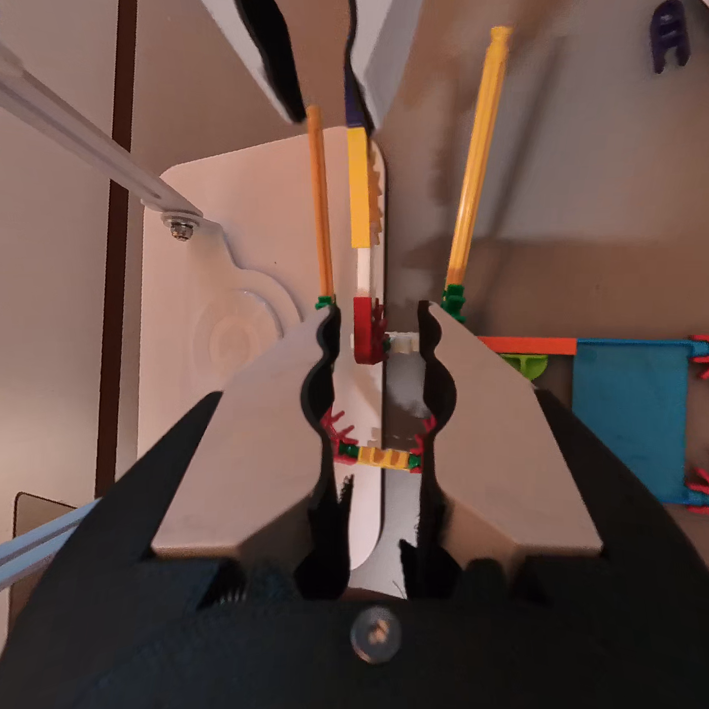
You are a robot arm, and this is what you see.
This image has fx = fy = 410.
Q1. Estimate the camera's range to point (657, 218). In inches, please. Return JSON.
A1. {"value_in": 5.9}

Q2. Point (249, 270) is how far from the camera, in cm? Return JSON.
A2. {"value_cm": 22.9}

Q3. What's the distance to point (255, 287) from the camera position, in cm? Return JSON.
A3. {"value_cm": 22.8}

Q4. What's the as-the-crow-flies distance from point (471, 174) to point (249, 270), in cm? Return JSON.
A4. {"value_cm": 13.4}

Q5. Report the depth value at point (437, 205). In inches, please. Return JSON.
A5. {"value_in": 7.4}

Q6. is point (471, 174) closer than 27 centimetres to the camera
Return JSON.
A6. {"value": true}

